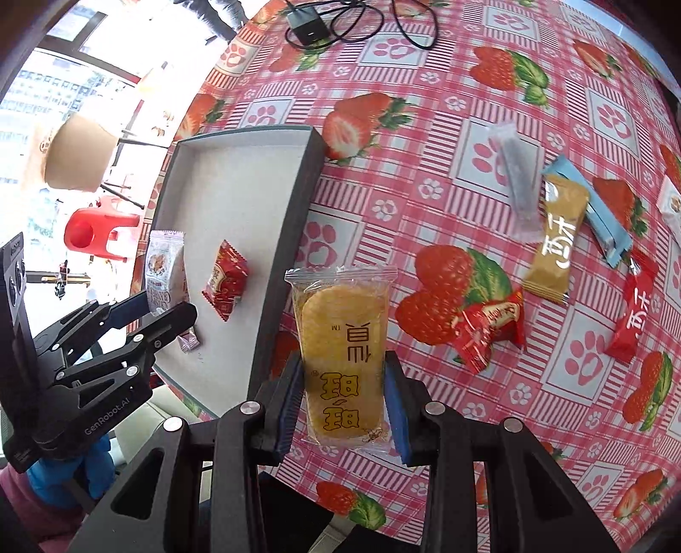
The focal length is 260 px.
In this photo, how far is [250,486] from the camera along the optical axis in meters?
0.046

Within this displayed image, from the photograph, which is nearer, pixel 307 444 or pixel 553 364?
pixel 553 364

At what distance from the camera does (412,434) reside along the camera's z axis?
68 mm

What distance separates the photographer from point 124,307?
0.144 m

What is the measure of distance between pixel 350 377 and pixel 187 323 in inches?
4.51

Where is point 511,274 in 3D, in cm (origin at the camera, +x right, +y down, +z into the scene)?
(11.8, -1.2, 15.8)

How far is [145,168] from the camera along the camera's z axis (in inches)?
49.25

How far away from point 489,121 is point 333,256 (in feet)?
0.575

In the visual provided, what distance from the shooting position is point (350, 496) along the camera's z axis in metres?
0.197

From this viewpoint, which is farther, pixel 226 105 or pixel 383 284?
pixel 226 105

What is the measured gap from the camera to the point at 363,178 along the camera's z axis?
0.194 metres

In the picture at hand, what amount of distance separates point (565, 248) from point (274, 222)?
9.09 inches

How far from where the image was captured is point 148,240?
273 millimetres

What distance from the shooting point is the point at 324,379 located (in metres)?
0.109

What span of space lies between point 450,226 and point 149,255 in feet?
0.724

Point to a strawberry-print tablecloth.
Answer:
(490,51)

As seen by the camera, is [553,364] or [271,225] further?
[271,225]

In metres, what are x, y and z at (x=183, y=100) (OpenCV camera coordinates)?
(-1.013, -1.208, 1.101)
